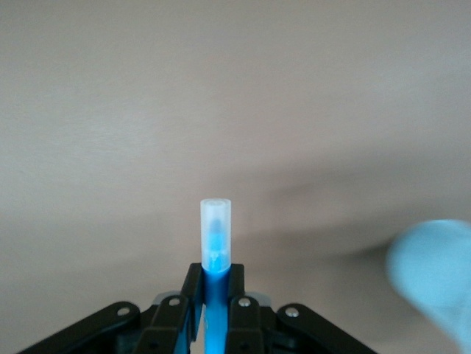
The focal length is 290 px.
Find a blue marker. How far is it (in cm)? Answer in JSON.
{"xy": [215, 209], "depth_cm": 15.0}
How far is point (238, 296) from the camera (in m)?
0.121
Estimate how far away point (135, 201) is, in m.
0.258
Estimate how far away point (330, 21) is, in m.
0.240
